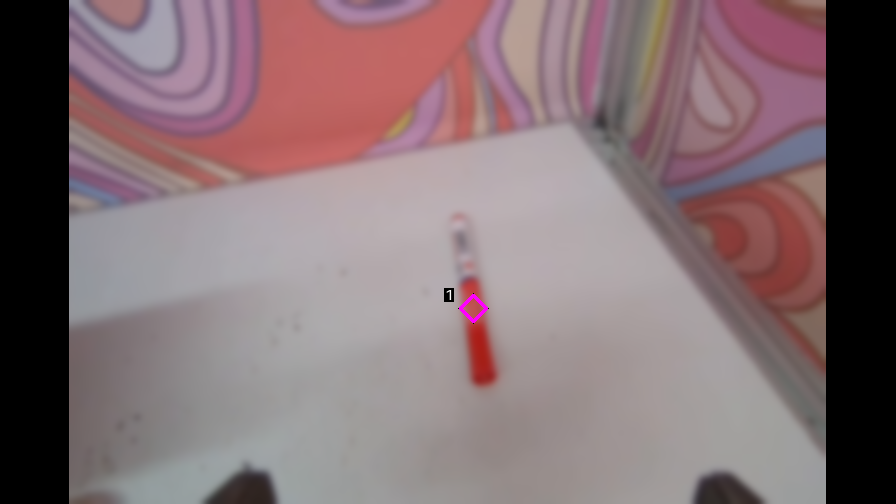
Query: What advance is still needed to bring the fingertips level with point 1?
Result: Approx. 8.0 inches.
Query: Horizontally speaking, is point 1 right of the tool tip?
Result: No.
